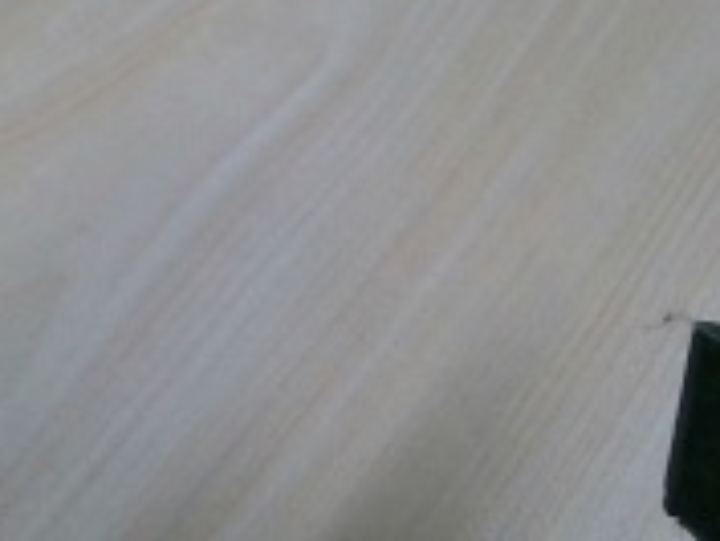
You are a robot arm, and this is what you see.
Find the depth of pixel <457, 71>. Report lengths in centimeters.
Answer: around 18.4 cm
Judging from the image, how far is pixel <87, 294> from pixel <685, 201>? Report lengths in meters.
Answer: around 0.112 m
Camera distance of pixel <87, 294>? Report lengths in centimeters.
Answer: around 14.7 cm
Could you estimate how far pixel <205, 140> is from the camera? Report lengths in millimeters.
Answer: around 167 mm
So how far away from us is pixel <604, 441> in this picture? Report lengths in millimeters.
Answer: around 149 mm
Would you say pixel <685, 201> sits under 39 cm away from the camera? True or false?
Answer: true
